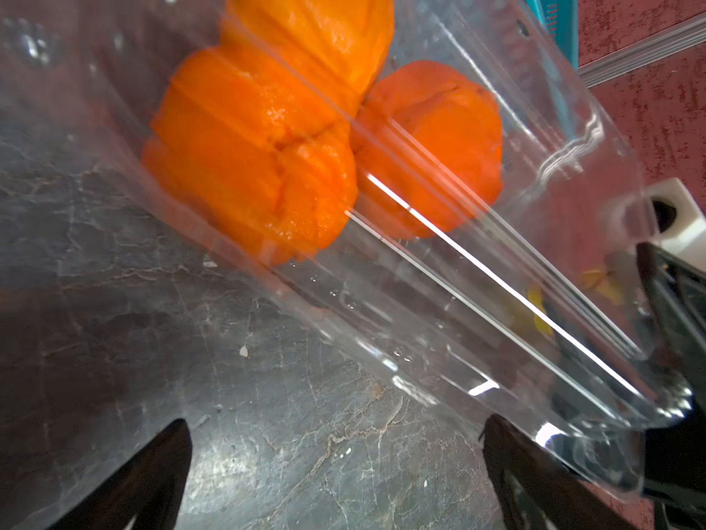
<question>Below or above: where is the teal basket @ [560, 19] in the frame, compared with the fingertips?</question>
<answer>above</answer>
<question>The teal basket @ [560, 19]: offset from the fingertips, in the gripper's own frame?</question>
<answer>right: 224mm / up: 158mm / forward: 307mm</answer>
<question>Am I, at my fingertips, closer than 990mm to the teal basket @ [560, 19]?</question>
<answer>yep</answer>
